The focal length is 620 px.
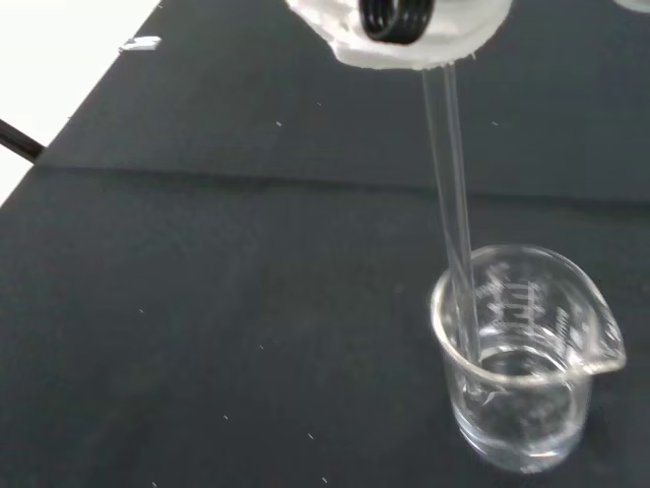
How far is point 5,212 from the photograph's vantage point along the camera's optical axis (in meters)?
0.532

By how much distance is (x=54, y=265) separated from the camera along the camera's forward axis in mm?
478

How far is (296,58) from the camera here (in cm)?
58.7

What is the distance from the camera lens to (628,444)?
309mm

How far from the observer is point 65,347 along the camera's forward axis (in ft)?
1.393

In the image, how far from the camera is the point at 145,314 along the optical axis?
0.427 metres

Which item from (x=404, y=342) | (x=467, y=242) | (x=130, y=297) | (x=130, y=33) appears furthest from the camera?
(x=130, y=33)

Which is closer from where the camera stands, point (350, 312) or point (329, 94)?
point (350, 312)

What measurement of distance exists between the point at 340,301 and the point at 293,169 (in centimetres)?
13.7

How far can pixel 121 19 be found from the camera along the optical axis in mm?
710

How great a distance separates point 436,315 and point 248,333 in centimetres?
16.8

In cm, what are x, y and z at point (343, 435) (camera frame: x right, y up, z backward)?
(0.9, -10.5, -34.2)

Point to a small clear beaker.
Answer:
[521, 357]

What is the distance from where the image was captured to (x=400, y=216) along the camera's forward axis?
17.15 inches

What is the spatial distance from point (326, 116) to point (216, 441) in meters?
0.284

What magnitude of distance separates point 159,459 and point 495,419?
194 millimetres

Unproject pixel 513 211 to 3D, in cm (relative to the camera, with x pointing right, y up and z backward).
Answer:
(12.4, 2.2, -41.6)

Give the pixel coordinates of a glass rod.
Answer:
(451, 214)

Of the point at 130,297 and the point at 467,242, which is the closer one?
the point at 467,242
